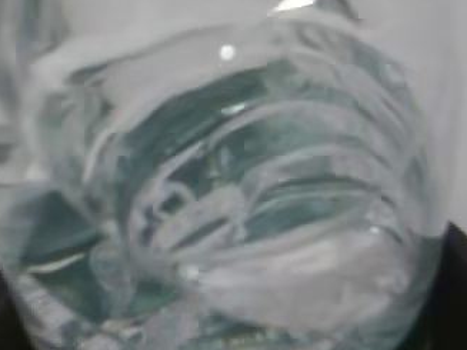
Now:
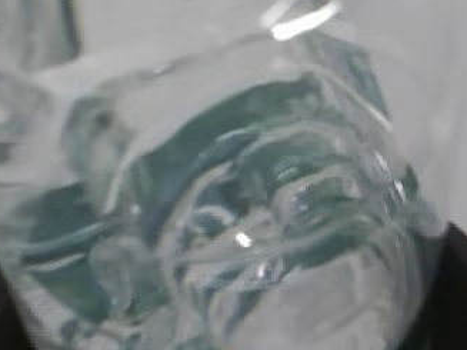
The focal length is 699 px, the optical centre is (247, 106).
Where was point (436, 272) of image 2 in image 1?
on the gripper
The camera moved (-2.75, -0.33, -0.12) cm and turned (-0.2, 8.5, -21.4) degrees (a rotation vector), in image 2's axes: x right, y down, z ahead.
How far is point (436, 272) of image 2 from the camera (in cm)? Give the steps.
In image 1: it moves with the camera, so can't triangulate
Estimated depth ~ 10.0 cm
